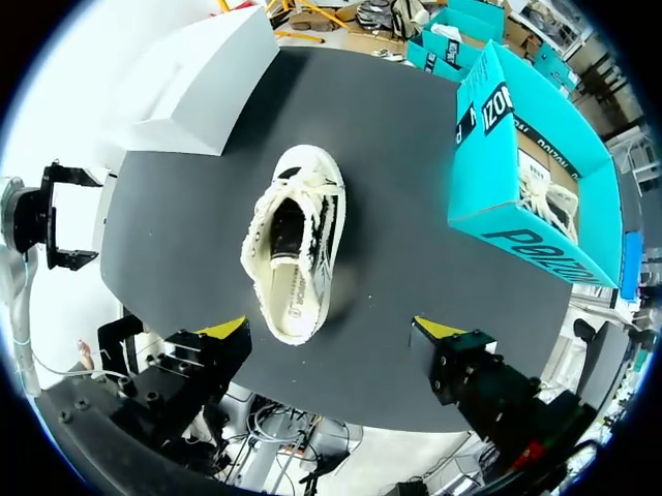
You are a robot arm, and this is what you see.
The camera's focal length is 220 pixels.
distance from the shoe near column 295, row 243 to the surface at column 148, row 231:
35.8 centimeters
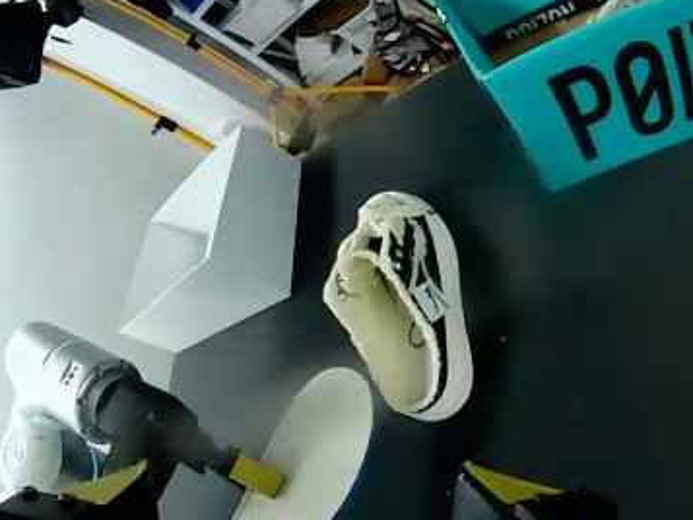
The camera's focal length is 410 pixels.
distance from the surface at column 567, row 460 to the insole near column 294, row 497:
21.5 centimeters
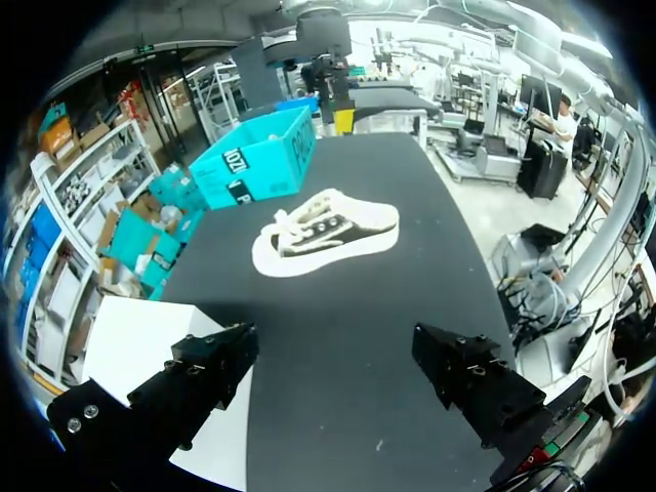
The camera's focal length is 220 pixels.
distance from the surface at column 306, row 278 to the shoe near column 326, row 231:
9.4 centimeters
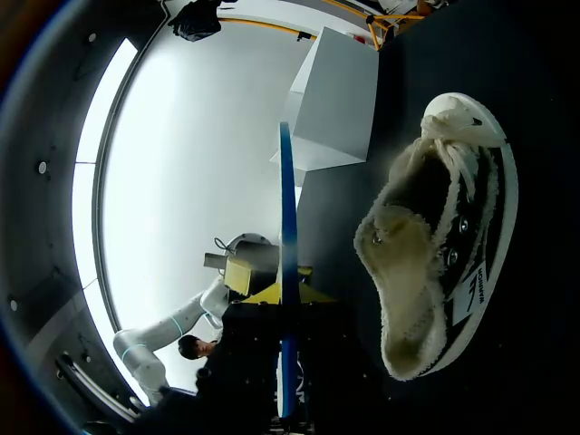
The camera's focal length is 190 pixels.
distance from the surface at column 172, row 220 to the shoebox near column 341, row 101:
157.1 centimeters
